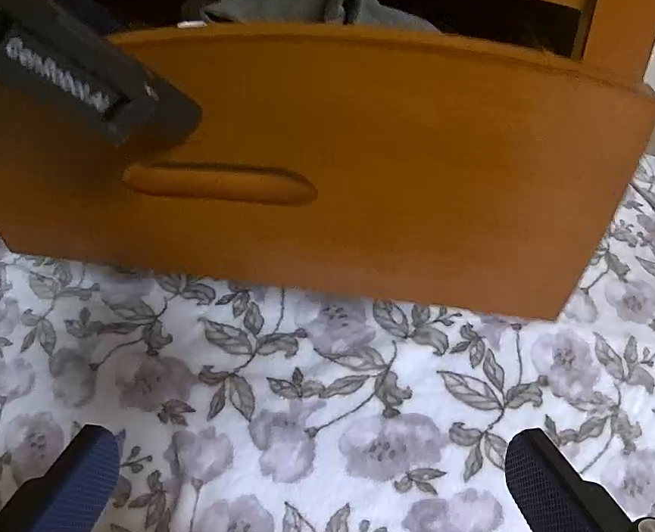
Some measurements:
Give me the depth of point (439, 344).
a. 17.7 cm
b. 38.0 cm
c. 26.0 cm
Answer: b
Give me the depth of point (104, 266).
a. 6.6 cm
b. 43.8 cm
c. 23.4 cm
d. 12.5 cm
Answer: b
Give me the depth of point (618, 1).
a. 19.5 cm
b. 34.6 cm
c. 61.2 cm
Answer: a
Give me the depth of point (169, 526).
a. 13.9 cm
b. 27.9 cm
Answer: b
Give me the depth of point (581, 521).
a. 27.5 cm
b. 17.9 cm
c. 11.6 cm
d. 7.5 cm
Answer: d
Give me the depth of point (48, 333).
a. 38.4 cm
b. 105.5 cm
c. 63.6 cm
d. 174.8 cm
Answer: a
